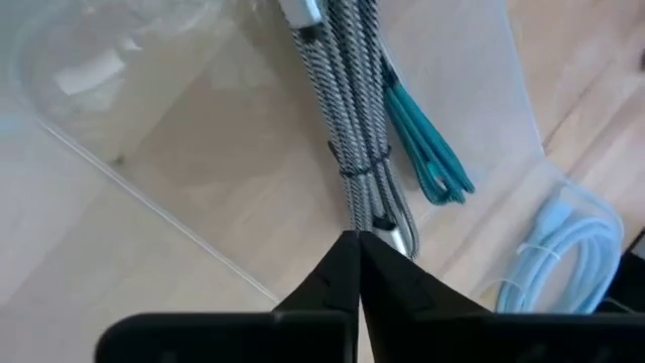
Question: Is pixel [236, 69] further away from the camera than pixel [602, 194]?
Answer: nope

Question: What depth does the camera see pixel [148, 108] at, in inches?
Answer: ~4.5 inches

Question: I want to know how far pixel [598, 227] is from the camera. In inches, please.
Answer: ~9.9 inches

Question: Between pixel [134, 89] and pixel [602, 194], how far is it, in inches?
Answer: ~13.9 inches

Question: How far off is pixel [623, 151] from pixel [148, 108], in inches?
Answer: ~13.8 inches

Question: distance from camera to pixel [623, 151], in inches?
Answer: ~10.7 inches

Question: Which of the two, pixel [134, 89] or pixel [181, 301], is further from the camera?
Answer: pixel [181, 301]

